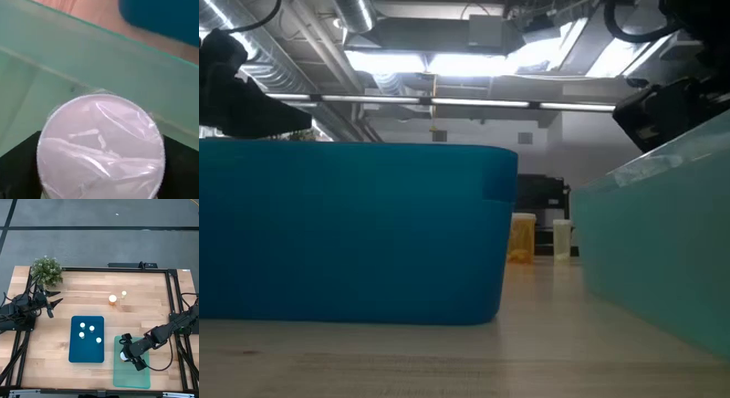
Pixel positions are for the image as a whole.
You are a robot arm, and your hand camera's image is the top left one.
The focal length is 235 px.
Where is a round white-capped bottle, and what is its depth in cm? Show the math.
Location: (101, 159)
Edge pixels: (42, 131), (158, 185)
Size in pixels = sqrt((158 - 42)^2 + (185 - 131)^2) = 128 px
Actual size: about 4.4 cm
Depth = focal length * actual size / size in pixels = 235 * 4.4 / 128 = 8.1 cm
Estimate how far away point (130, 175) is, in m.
0.078
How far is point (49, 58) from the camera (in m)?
0.190
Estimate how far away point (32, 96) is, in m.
0.180
